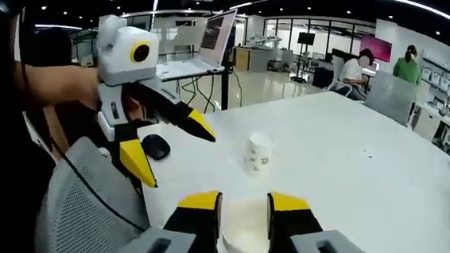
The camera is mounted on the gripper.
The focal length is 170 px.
- width of the paper cup @ (258, 158)?
[A] 0.081 m [B] 0.056 m
- B
- What is the depth value of the paper cup @ (258, 158)?
[A] 0.327 m [B] 0.705 m
- A
- What's the camera depth reading for the black mouse?
[A] 0.819 m [B] 0.392 m [C] 0.090 m [D] 0.187 m
- B
